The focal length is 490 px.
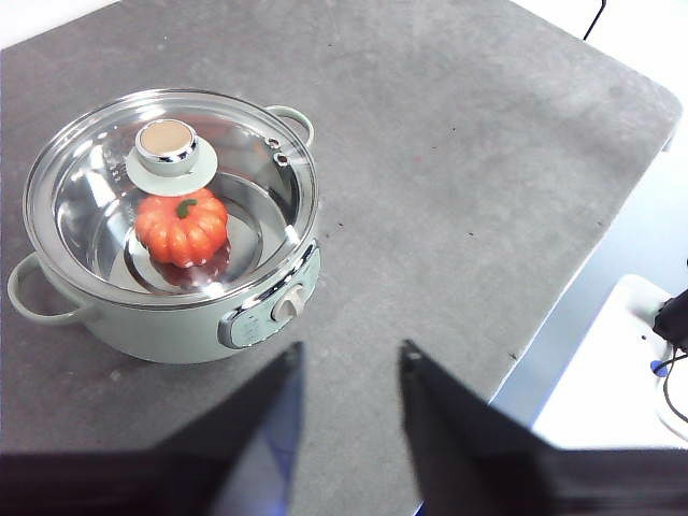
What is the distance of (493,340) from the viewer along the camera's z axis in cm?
53.5

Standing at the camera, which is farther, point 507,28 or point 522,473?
point 507,28

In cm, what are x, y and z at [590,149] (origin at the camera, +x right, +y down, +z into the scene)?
(34.7, -15.8, 71.4)

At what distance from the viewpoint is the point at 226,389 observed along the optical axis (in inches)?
18.82

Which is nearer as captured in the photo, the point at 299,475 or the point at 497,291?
the point at 299,475

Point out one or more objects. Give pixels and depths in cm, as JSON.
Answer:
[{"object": "orange pumpkin", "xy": [181, 226], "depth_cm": 43.5}, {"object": "grey table", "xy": [452, 161], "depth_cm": 67.3}]

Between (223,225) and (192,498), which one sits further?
(223,225)

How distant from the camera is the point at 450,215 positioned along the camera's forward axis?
2.044 ft

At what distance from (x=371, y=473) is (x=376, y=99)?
512 millimetres

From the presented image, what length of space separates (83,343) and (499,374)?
1.392 ft

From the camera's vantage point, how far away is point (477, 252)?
598 millimetres

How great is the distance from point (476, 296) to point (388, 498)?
0.24 metres

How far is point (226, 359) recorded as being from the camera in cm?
49.4

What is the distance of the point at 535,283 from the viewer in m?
0.58

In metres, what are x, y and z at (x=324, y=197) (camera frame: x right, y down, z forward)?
(-0.035, -0.078, 0.617)

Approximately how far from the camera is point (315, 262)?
46.6 cm

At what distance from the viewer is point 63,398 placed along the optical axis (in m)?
0.46

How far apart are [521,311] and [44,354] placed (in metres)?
0.50
